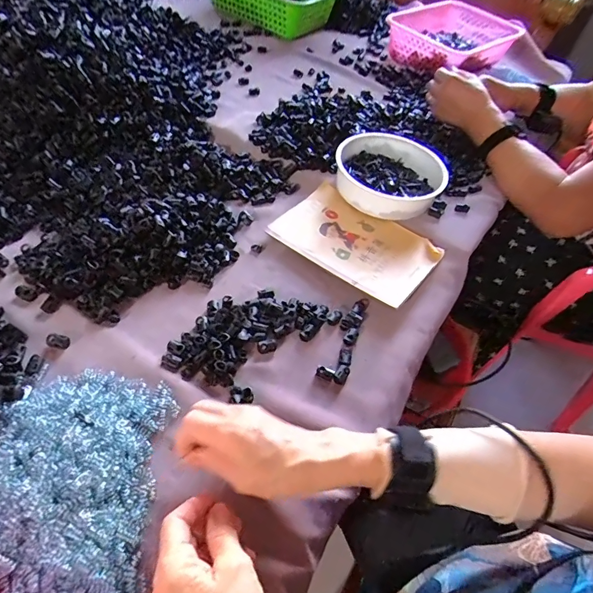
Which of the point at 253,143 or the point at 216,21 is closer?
the point at 253,143

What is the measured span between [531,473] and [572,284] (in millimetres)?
515

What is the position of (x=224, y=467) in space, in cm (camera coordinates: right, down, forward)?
(-5.5, 13.2, 30.0)

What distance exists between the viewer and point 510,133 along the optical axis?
67.6 cm

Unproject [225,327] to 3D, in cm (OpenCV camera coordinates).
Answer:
(-7.7, 3.5, 43.3)

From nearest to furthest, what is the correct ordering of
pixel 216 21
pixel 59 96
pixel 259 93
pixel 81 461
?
pixel 81 461
pixel 59 96
pixel 259 93
pixel 216 21

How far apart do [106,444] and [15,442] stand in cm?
7.2

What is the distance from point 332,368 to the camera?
1.422 feet

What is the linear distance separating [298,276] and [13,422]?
33.2 cm

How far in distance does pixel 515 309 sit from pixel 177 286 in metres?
0.645

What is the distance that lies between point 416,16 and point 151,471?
1158 millimetres

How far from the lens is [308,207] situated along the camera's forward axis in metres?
0.584

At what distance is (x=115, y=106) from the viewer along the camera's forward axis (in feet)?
1.960

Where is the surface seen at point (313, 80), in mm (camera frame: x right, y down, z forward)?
(35, -434, 831)

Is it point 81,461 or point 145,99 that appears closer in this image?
point 81,461

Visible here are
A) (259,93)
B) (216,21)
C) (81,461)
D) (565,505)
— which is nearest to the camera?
(565,505)

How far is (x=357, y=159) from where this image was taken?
637mm

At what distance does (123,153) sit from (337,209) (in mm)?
317

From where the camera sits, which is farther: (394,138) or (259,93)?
(259,93)

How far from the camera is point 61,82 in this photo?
0.573 meters

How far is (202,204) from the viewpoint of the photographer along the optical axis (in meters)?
0.547

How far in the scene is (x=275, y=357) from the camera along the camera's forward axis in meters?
0.433

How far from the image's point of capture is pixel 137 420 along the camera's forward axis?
363 mm
